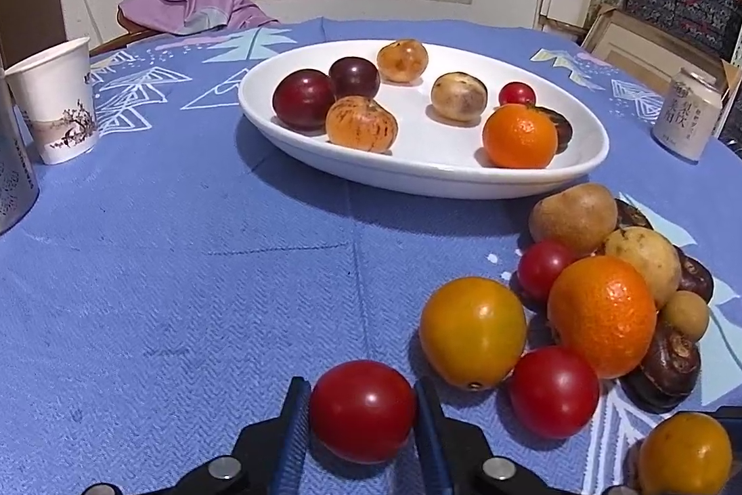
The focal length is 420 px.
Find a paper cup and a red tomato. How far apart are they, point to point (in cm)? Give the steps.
Paper cup: pixel (52, 84), depth: about 20.2 cm
Red tomato: pixel (360, 402), depth: about 10.6 cm
Gap across the image: about 27.1 cm
Depth gap = 20.2 - 10.6 = 9.6 cm
Straight-line distance = sqrt(gap across the image^2 + depth gap^2) = sqrt(27.1^2 + 9.6^2) = 28.8 cm
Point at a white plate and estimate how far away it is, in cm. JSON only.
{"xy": [435, 142], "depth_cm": 25.8}
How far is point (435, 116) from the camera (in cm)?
28.8
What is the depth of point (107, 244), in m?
0.187
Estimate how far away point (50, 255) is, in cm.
17.9
